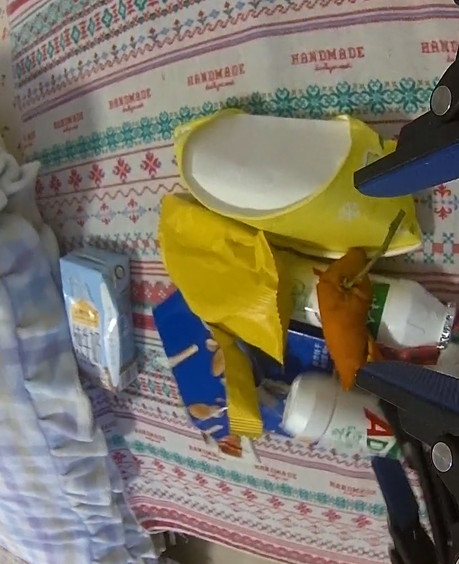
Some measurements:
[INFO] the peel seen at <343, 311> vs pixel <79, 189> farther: pixel <79, 189>
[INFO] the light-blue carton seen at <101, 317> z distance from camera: 30.2 cm
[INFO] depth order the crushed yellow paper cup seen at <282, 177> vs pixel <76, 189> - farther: pixel <76, 189>
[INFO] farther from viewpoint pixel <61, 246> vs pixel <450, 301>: pixel <61, 246>
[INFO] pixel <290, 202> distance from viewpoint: 15.1 cm
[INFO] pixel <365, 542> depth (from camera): 30.4 cm
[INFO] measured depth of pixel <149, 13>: 21.6 cm
